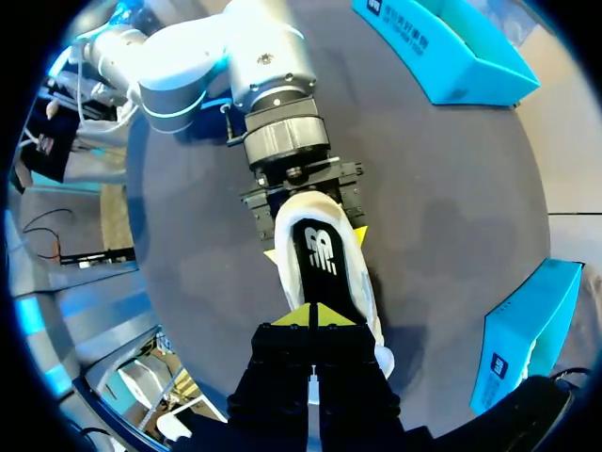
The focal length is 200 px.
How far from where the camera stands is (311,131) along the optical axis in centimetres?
12.6

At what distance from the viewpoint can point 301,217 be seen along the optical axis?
0.492 ft

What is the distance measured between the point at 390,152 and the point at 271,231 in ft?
0.656

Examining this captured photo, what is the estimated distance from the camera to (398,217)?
10.21 inches

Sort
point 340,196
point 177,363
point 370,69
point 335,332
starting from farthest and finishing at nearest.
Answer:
point 177,363
point 370,69
point 340,196
point 335,332

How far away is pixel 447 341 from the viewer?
10.24 inches

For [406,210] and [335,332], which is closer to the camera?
[335,332]

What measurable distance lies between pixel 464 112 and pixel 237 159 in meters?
0.417

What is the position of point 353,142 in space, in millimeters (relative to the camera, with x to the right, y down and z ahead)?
(55, -127, 259)

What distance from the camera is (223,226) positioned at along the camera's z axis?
274 mm

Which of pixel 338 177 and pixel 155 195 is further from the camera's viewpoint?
pixel 155 195

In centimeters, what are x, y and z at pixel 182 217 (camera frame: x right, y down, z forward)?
(-22.2, -2.4, 27.8)

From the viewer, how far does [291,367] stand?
64 millimetres

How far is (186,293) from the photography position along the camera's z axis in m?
0.283

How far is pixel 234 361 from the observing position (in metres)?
0.284

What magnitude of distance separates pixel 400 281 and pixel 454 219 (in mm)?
131

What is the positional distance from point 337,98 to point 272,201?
19.9cm
